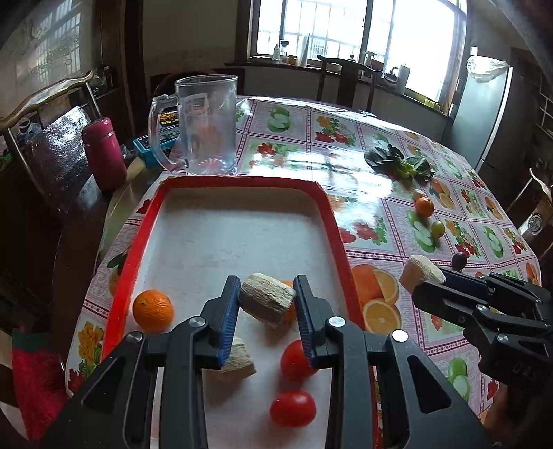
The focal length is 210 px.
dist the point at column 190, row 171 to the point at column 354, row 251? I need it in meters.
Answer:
0.238
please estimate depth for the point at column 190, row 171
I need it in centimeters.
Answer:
27.8
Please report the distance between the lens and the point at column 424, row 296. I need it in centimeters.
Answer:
9.8
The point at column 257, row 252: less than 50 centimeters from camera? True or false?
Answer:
True
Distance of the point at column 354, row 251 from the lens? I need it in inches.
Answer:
9.2
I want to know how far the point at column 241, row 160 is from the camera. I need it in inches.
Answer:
13.7
